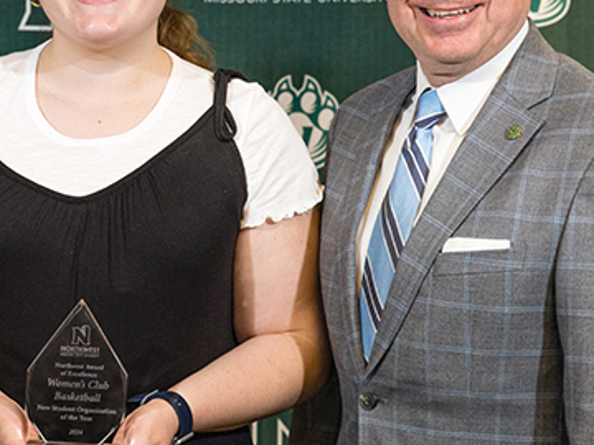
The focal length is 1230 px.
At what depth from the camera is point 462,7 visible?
5.62 feet

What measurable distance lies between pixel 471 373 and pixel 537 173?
269 mm

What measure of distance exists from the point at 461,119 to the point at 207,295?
1.41 ft

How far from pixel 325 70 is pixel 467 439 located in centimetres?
155

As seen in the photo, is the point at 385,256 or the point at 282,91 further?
the point at 282,91

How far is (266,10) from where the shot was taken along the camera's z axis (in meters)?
3.00

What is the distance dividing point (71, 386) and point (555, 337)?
0.63 meters

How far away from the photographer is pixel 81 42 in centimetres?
171

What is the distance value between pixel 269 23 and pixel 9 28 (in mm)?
636

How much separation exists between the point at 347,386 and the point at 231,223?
0.28 metres

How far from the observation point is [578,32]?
3085 millimetres

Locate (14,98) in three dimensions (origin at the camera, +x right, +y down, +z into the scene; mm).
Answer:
(-400, -177, 1706)

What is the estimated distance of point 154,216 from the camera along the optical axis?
164 centimetres

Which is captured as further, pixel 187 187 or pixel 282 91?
pixel 282 91

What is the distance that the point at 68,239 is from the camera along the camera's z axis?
160cm

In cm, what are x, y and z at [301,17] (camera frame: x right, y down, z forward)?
(1, -50, 301)

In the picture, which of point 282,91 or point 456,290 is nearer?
point 456,290

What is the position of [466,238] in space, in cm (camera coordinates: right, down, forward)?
(21, 2, 163)

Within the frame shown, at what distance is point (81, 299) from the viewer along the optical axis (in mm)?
1608

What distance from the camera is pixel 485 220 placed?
5.33 feet

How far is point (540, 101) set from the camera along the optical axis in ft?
5.52
